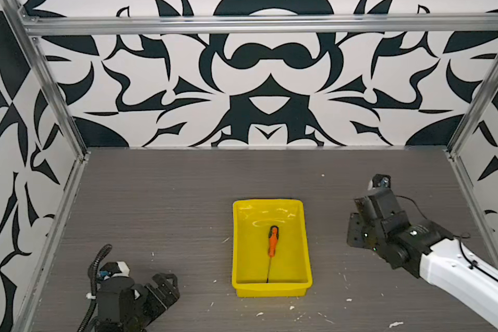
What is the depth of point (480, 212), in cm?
114.5
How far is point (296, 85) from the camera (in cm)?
111.2
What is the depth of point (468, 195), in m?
1.18
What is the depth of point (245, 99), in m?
1.15
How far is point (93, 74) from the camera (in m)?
1.08
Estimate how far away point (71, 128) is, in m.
1.19
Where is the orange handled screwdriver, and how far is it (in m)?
(274, 234), 1.007 m
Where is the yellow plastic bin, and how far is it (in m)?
(271, 258), 0.983 m
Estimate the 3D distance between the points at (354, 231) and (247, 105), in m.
0.56
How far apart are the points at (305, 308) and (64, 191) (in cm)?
80.2
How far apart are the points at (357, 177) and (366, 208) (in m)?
0.56
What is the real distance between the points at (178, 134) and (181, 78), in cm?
20.2
